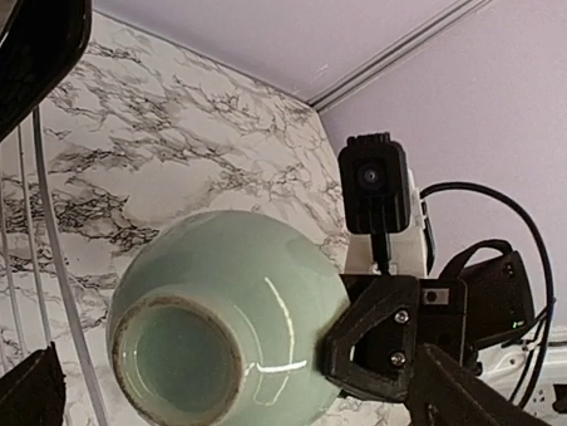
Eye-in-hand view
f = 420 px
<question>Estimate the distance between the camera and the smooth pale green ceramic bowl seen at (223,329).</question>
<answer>12.7cm</answer>
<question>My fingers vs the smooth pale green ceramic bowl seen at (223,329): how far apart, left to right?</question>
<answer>0.3cm left</answer>
